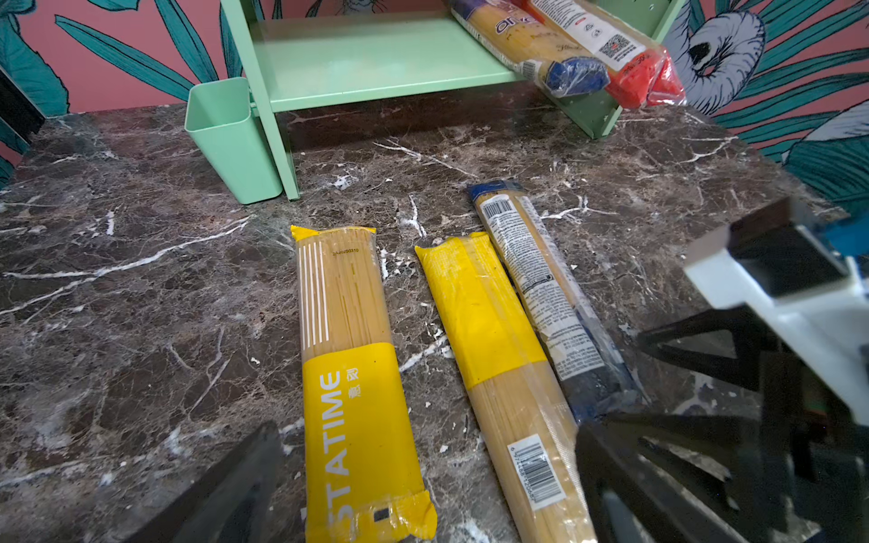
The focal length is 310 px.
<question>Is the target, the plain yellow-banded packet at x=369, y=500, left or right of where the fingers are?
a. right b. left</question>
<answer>b</answer>
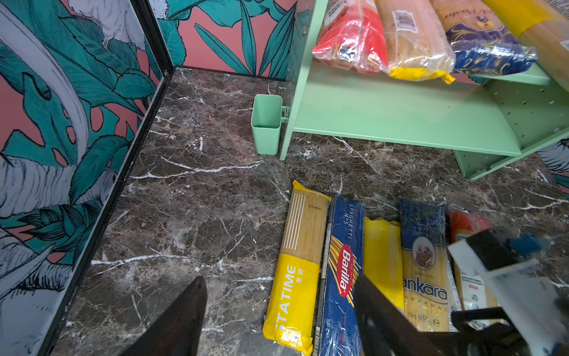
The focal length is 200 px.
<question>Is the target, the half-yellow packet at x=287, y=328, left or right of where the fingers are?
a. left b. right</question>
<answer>b</answer>
